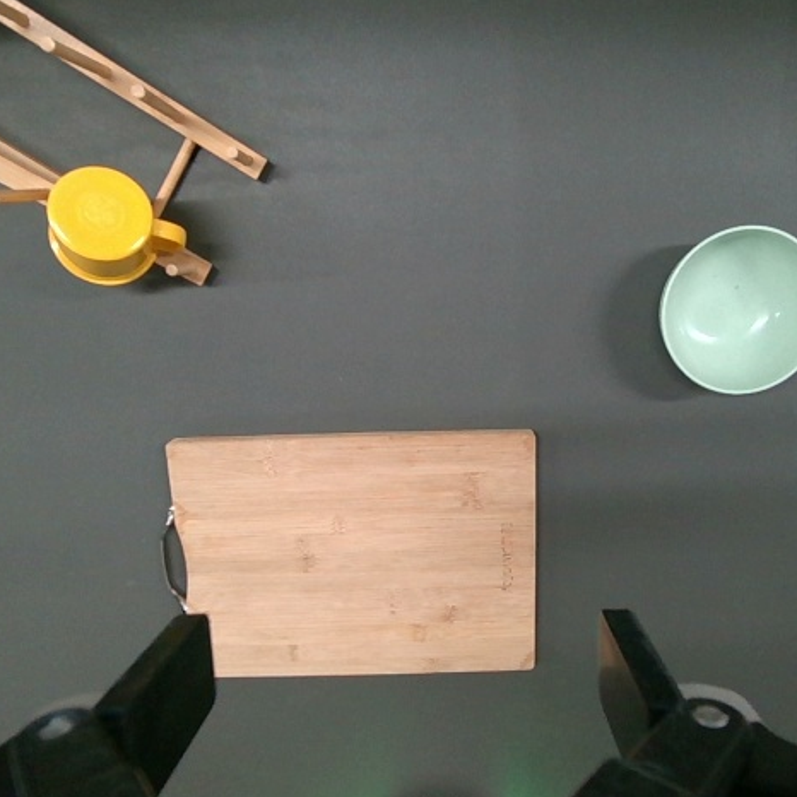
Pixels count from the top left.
Query: What's the wooden cutting board located at (348, 554)'s width? I need it in cm. Number only.
Result: 32.4
